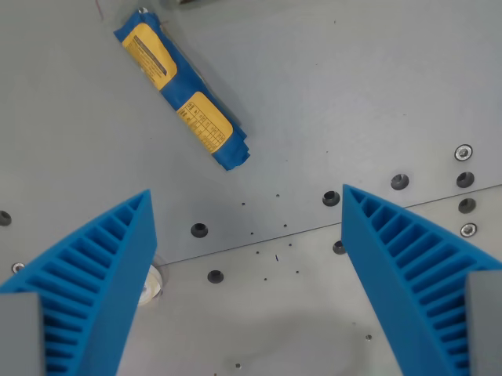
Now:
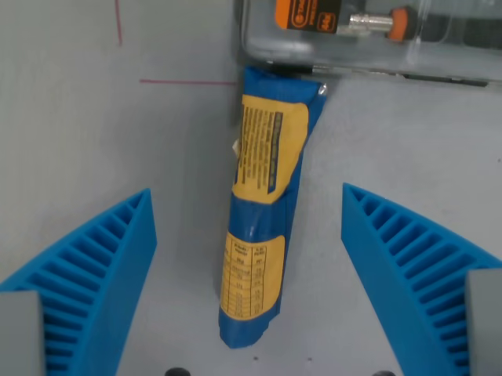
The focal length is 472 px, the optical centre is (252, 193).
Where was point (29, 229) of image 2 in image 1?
[84, 146]
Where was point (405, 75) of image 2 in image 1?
out of view
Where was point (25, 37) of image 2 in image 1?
[54, 28]
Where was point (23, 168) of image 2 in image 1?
[71, 106]
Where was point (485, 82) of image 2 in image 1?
out of view
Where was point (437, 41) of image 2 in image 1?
out of view
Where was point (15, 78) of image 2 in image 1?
[55, 53]
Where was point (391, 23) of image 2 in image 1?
out of view
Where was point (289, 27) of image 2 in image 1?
out of view
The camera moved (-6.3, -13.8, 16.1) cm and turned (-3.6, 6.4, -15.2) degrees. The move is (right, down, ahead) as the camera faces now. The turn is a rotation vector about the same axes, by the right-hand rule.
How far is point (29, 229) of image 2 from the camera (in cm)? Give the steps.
Same point in image 1: (84, 146)
Lens distortion: small
With the camera's turn undone = (84, 146) rotated by (3.6, -6.4, 15.2) degrees = (44, 61)
Parallax in y = 61 - 229 = -168 px
Pixels from centre = 61 - 193 = -132 px
Depth = (focal length · move down - pixels from centre · move ahead) / parallax = (472 · (-13.8) - (-132) · 16.1) / (-168) = (-6513.6 - (-2125.2)) / (-168) = -4388.4 / (-168) = 26.1 cm
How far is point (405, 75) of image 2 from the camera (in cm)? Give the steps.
Same point in image 1: out of view, so can't triangulate
Estimated depth ≈ 21.4 cm
